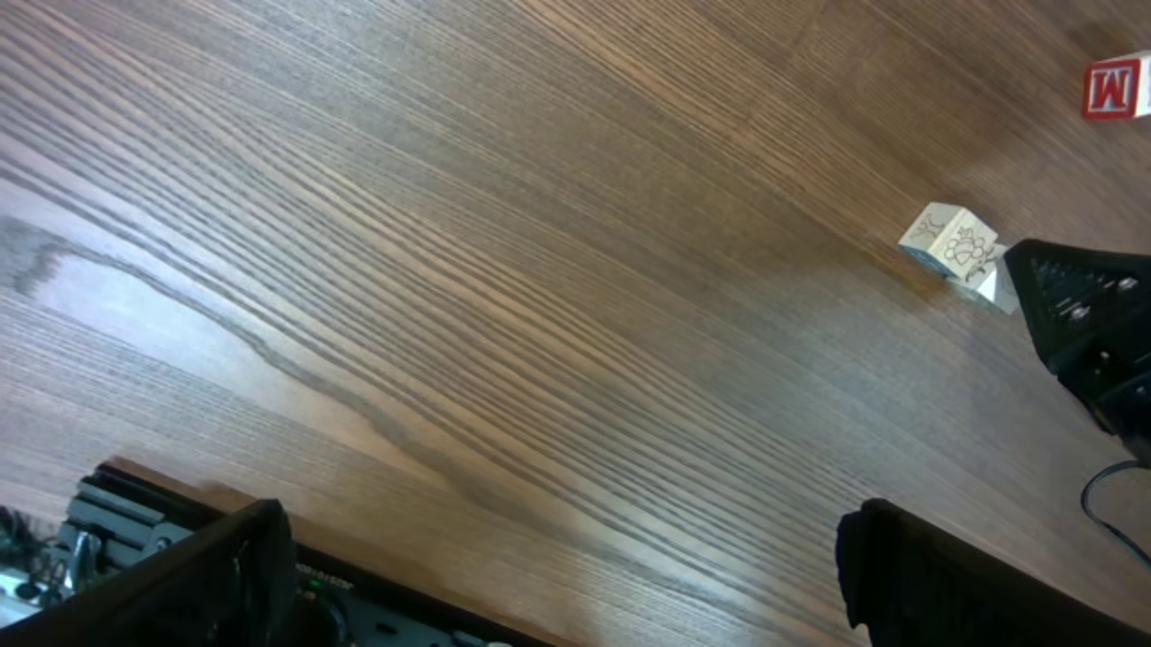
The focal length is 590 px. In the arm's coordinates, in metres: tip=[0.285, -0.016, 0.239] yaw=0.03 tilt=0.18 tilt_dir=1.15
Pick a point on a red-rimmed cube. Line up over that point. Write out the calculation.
Red-rimmed cube: at (1117, 90)
Going straight down, the gripper lands at: (541, 254)
Gap right in the picture ~ 0.314 m
Gap up in the picture ~ 0.094 m
Picture right, in the arm's axes = (cos(yaw), sin(yaw)) = (cos(0.03), sin(0.03)) = (1.000, 0.030)
Picture up, in the arm's axes = (-sin(yaw), cos(yaw)) = (-0.030, 1.000)
Move = gap right * picture right + gap up * picture up = 0.314 * (1.000, 0.030) + 0.094 * (-0.030, 1.000) = (0.311, 0.103) m
Goal = tip + move = (0.285, -0.016) + (0.311, 0.103) = (0.596, 0.087) m
Distance to move = sqrt(0.311**2 + 0.103**2) = 0.328 m
Lined up already (within 0.02 m)? 0.328 >= 0.02, so no
